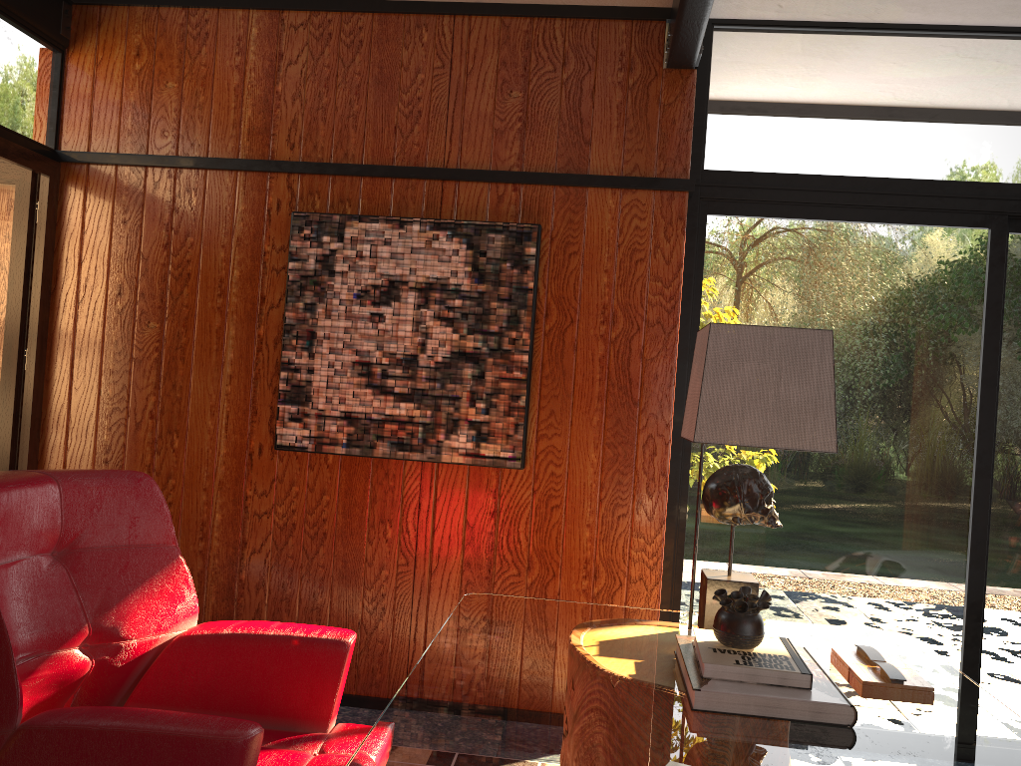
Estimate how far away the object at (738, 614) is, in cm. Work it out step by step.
Edges: (743, 585), (743, 649)
True size ≈ 12.6 cm
Size in pixels = 649 - 585 = 64 px
Focal length ≈ 880 px
Depth = focal length * true size / size in pixels = 880 * 12.6 / 64 = 173.2 cm
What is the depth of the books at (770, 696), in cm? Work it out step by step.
Edges: (681, 679), (849, 701)
True size ≈ 33.1 cm
Size in pixels = sqrt((849 - 681)^2 + (701 - 679)^2) = 169 px
Depth = focal length * true size / size in pixels = 880 * 33.1 / 169 = 172.4 cm
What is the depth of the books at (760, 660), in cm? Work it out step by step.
Edges: (694, 652), (805, 664)
True size ≈ 22.0 cm
Size in pixels = sqrt((805 - 694)^2 + (664 - 652)^2) = 112 px
Depth = focal length * true size / size in pixels = 880 * 22.0 / 112 = 172.9 cm
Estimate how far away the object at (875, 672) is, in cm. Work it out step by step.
Edges: (831, 648), (932, 703)
True size ≈ 23.7 cm
Size in pixels = sqrt((932 - 831)^2 + (703 - 648)^2) = 115 px
Depth = focal length * true size / size in pixels = 880 * 23.7 / 115 = 181.4 cm
